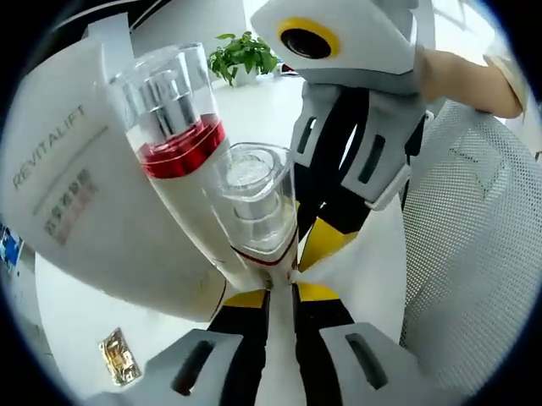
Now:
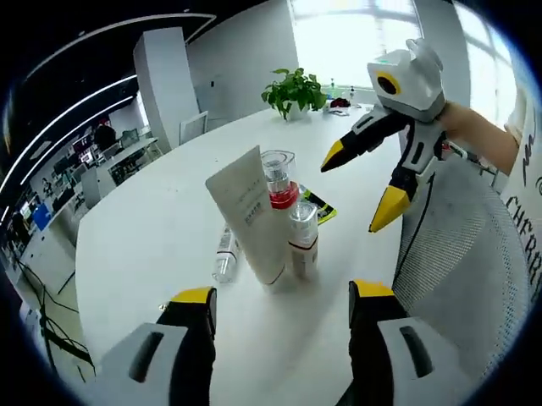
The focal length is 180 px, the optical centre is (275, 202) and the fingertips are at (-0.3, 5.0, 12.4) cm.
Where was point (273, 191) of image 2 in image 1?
[158, 140]
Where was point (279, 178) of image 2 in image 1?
[165, 100]
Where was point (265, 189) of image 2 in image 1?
[107, 130]
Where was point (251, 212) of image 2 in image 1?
[60, 202]
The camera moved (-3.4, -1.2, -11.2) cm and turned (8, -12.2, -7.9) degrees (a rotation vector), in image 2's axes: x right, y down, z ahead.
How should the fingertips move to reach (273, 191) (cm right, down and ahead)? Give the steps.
Same point in image 1: (158, 140)
Lens distortion: too large to triangulate
Depth by eye ≈ 18.0 cm
Right of the camera = (x − centre x) × depth ÷ focal length = (273 − 275) × 18.0 ÷ 180 = -0.2 cm
Down from the camera = (y − centre y) × depth ÷ focal length = (191 − 202) × 18.0 ÷ 180 = -1.1 cm
From the fingertips = (right, down, depth) − fingertips = (-0.2, -1.1, 18.0) − (-0.3, 5.0, 12.4) = (0.1, -6.1, 5.6) cm
Is that point where the fingertips would close? no
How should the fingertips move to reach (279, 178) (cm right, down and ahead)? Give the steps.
Same point in image 1: (165, 100)
Lens distortion: too large to triangulate
Depth by eye ≈ 17.5 cm
Right of the camera = (x − centre x) × depth ÷ focal length = (279 − 275) × 17.5 ÷ 180 = 0.4 cm
Down from the camera = (y − centre y) × depth ÷ focal length = (178 − 202) × 17.5 ÷ 180 = -2.3 cm
From the fingertips = (right, down, depth) − fingertips = (0.4, -2.3, 17.5) − (-0.3, 5.0, 12.4) = (0.7, -7.3, 5.1) cm
Is that point where the fingertips would close? no
